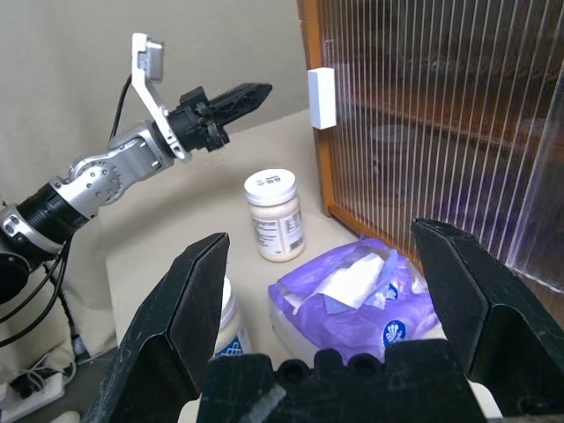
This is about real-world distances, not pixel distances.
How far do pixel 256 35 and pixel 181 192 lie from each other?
0.501 m

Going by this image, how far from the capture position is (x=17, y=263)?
0.321 metres

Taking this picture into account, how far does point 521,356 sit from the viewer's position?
0.207 ft

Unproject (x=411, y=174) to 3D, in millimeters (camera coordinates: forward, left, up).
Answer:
(265, -102, 27)

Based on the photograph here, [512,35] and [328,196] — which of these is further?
[328,196]

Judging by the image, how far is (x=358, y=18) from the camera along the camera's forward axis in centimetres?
25.4

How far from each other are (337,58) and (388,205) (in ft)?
0.437

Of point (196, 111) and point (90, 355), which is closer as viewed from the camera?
point (196, 111)

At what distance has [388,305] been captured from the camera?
222 millimetres

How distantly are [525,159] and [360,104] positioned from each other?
13.7 centimetres

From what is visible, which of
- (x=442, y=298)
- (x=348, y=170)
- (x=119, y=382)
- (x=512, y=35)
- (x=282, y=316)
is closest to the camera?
(x=119, y=382)

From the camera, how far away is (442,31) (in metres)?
0.198

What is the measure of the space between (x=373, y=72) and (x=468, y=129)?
0.293 feet

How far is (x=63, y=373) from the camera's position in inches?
36.52

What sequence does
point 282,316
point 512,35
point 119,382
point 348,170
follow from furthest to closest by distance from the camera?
point 348,170 > point 282,316 > point 512,35 > point 119,382

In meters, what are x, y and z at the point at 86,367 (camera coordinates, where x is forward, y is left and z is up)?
(0.962, 0.542, -0.442)

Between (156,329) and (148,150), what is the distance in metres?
0.316

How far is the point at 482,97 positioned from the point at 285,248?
0.223m

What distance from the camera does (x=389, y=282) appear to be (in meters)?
0.238

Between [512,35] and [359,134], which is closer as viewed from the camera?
[512,35]

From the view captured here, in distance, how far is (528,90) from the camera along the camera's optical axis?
16.7 centimetres

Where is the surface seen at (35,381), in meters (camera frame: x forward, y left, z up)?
(0.896, 0.640, -0.450)

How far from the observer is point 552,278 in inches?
7.48
